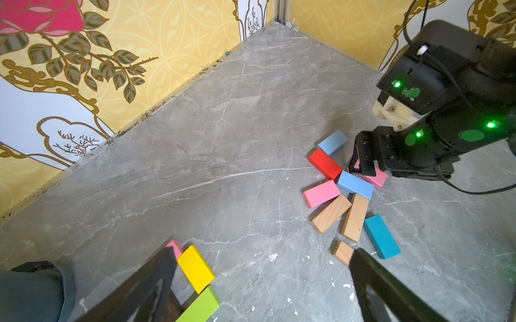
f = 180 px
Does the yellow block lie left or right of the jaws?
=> From what I can see, left.
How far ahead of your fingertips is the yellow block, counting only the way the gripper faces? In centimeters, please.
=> Looks like 11.5 cm.
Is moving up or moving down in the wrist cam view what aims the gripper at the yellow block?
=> I'd say down.
